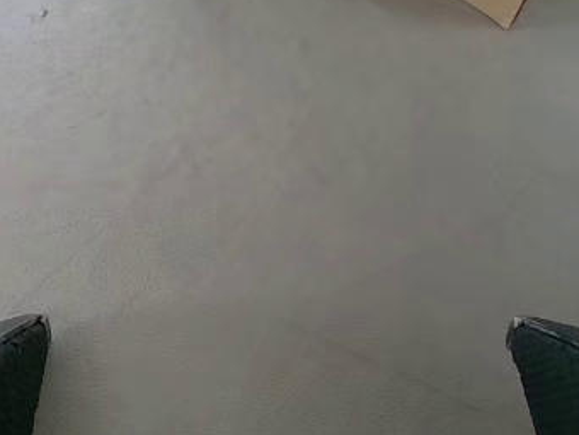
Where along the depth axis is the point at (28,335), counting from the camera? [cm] The depth is 8.8 cm.
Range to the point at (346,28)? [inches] I'd say 6.4 in.
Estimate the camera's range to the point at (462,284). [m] It's 0.121 m away.
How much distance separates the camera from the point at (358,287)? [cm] Approximately 11.6 cm.
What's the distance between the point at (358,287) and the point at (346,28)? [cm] Somewhere around 7.3 cm.
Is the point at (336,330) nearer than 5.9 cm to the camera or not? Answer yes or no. No
